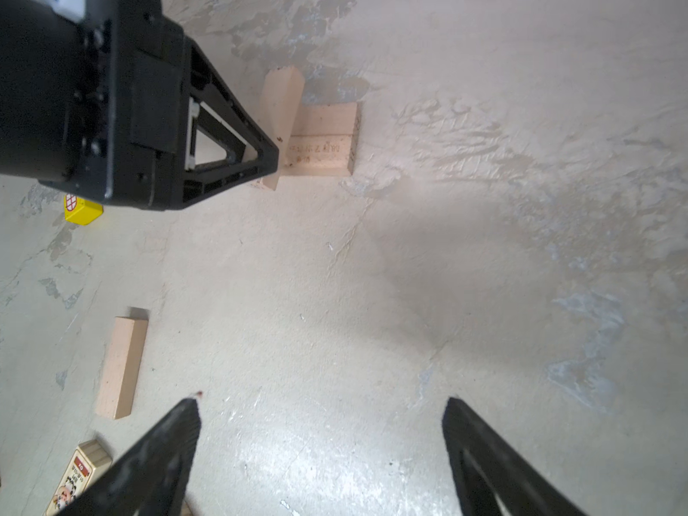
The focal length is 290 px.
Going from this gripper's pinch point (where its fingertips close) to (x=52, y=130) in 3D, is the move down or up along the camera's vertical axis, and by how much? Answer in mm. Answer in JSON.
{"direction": "up", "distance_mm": 88}

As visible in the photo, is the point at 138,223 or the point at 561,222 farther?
the point at 138,223

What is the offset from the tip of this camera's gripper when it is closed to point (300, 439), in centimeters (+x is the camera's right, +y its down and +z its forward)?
(-2.2, 6.7, 10.4)

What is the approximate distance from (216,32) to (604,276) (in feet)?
1.248

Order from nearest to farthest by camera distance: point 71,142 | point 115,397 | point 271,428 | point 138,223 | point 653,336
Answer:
point 71,142 < point 653,336 < point 271,428 < point 115,397 < point 138,223

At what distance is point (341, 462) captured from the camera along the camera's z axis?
0.624 ft

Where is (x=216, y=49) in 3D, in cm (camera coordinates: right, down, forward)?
(-13.2, -20.1, 28.8)

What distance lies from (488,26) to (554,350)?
0.694 feet

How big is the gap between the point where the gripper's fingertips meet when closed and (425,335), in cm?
11.4

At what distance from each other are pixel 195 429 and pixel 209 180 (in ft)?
0.318

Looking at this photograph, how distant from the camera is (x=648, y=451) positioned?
15.8 centimetres

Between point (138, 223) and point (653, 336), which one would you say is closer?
point (653, 336)

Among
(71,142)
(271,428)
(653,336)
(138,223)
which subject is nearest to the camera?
(71,142)

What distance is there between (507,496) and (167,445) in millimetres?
83

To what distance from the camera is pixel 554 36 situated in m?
0.206

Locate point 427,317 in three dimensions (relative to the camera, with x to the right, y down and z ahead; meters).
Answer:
(0.053, 0.036, 0.194)

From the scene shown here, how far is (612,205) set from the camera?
0.592ft

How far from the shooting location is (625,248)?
0.575ft

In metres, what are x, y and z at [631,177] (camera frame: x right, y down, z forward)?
(0.164, -0.044, 0.181)

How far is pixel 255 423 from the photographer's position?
20.9 centimetres

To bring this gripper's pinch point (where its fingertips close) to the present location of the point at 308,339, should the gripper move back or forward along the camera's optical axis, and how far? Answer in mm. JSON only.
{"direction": "forward", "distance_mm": 116}

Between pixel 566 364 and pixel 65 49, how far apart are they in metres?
0.257

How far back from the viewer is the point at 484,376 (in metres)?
0.180

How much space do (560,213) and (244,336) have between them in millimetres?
227

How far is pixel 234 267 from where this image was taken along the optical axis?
0.237m

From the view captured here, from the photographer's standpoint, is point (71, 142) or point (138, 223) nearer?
point (71, 142)

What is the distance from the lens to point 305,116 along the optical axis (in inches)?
8.95
